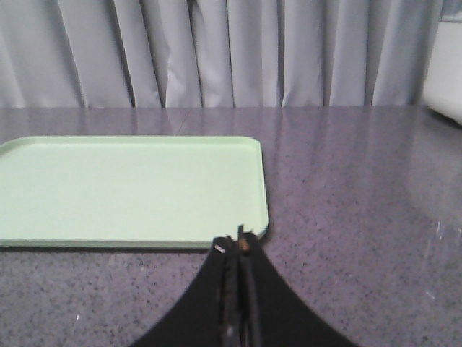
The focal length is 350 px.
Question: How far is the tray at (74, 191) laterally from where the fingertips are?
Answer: 7.1 inches to the left.

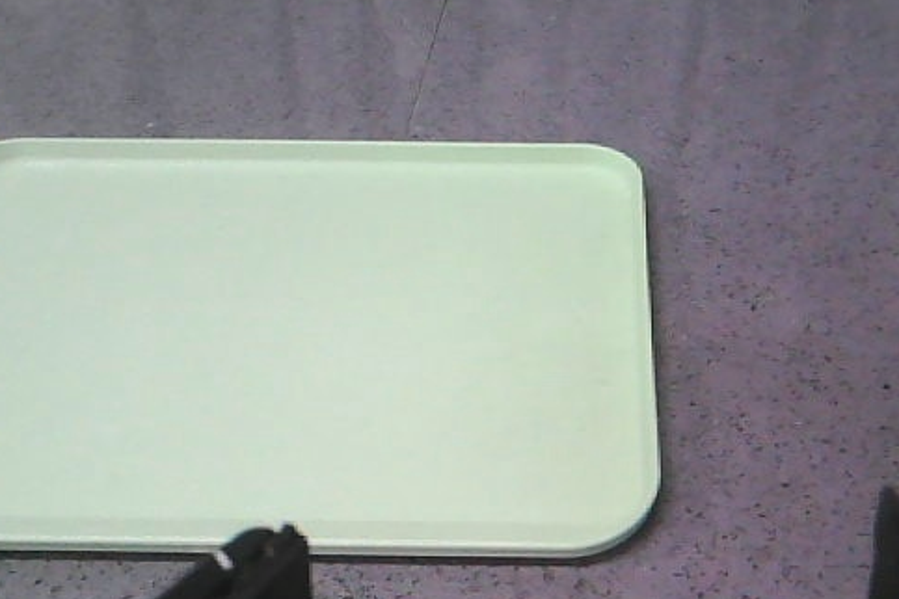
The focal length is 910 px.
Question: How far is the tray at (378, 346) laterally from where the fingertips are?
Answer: 3.4 inches to the left.

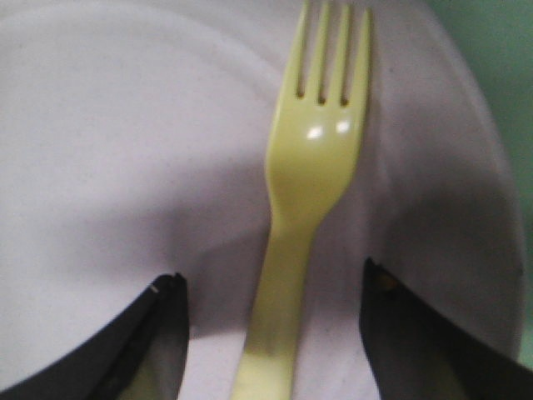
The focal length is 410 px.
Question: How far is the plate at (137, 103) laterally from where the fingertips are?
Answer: 1.7 inches to the left.

